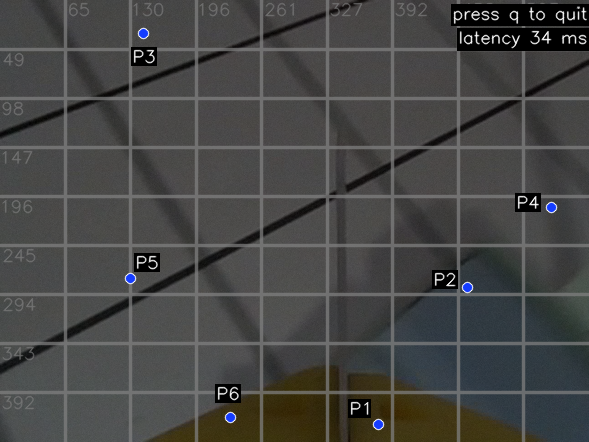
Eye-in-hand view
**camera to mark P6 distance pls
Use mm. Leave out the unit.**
81

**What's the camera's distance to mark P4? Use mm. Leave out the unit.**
370

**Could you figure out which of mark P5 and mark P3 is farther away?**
mark P3

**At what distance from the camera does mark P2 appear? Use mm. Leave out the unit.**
328

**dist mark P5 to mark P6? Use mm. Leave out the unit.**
238

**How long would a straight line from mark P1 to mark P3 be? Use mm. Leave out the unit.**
331

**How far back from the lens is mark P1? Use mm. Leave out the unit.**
78

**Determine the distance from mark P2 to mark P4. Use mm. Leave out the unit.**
78

